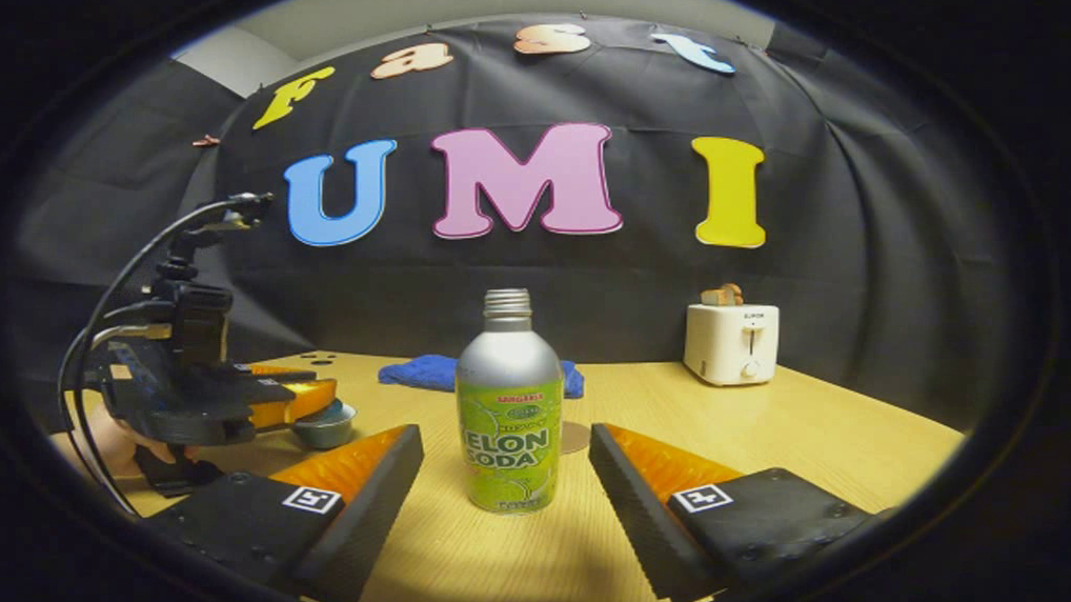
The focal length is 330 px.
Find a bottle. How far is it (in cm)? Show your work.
Pixel: (510, 377)
Opposite edges: (458, 400), (561, 400)
Apparent size = 561 - 458 = 103 px
Real size ≈ 6.4 cm
Depth = focal length · real size / apparent size = 330 · 6.4 / 103 = 20.5 cm
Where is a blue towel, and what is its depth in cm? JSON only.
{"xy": [426, 372], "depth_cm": 58.1}
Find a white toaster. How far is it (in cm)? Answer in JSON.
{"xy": [730, 329], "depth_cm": 48.0}
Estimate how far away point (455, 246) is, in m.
0.691
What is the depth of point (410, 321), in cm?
74.4
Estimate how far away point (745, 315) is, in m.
0.467
